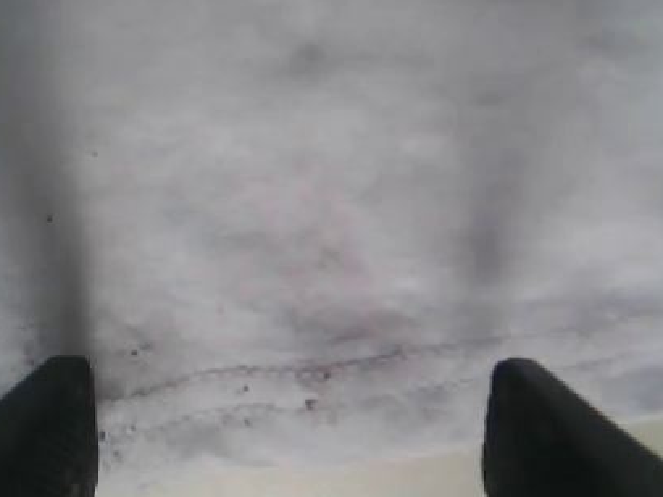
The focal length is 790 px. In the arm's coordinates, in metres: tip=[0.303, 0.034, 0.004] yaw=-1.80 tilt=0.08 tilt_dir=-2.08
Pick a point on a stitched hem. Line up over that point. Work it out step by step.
Stitched hem: pixel (308, 371)
Where the gripper would land: (276, 338)
Offset right in the picture ≈ 0.007 m
Offset up in the picture ≈ -0.008 m
Picture right, in the arm's axes = (cos(yaw), sin(yaw)) = (cos(-1.80), sin(-1.80)) = (-0.227, -0.974)
Picture up, in the arm's axes = (-sin(yaw), cos(yaw)) = (0.974, -0.227)
Move = offset right * picture right + offset up * picture up = 0.007 * (-0.227, -0.974) + (-0.008) * (0.974, -0.227) = (-0.009, -0.005) m
New position = tip + move = (0.303, 0.034) + (-0.009, -0.005) = (0.294, 0.029) m
Length of the move = sqrt((-0.009)^2 + (-0.005)^2) = 0.010 m
Lined up before the move (within 0.02 m)? 0.010 < 0.02, so yes
